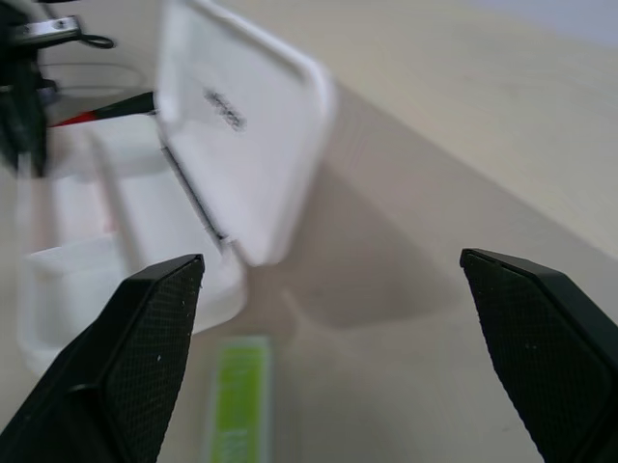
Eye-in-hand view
> what depth is the surface at (210, 28) at
Measure in cm. Roughly is fine. Just the number.
20
> Could you estimate how far the surface at (151, 302) is from the camera in cm? Roughly is fine. Just the number.
7
> Quick one: how much further out is the surface at (30, 18) than the surface at (152, 400) in cm? Roughly is fine. Just the number.
18
> camera to the surface at (487, 277) distance pls
Measure in cm. Roughly is fine. Just the number.
9
> Find the distance between the surface at (615, 338) and the camera. Measure in cm. Roughly is fine. Just the number.
6
> Would you say the surface at (162, 151) sits under 19 centimeters away from the camera? (Y/N)
N.
